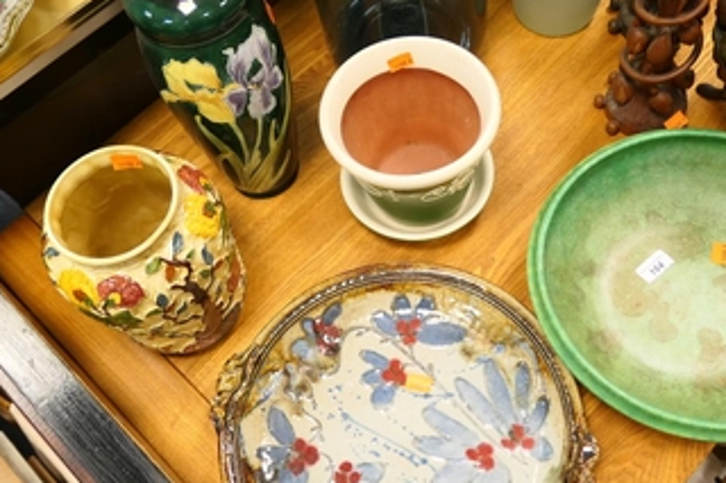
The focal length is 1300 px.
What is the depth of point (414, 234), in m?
1.216
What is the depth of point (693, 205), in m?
1.205
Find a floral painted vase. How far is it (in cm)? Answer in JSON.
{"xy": [207, 37], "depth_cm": 104.2}
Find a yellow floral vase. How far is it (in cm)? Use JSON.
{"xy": [144, 248], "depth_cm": 102.6}
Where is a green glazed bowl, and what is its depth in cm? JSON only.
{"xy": [708, 284], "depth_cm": 117.9}
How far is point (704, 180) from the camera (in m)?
1.205
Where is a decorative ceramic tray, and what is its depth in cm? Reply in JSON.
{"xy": [404, 445], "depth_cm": 115.8}
